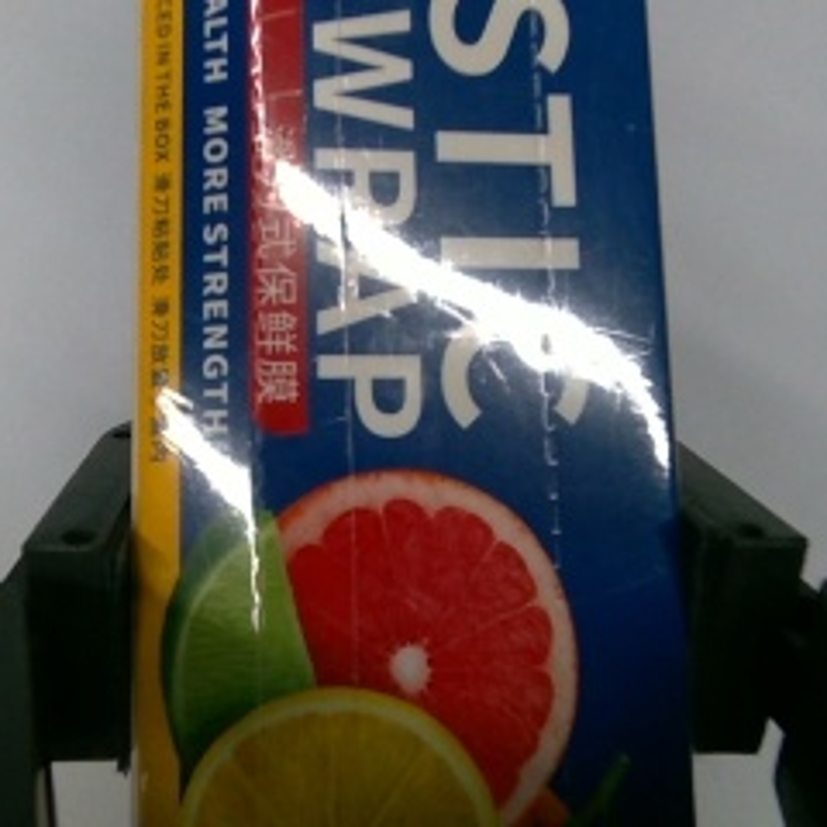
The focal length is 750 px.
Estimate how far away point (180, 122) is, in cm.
6.5
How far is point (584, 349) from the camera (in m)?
0.06
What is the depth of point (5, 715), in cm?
5.1
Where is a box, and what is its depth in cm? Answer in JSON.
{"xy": [411, 615], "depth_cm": 6.0}
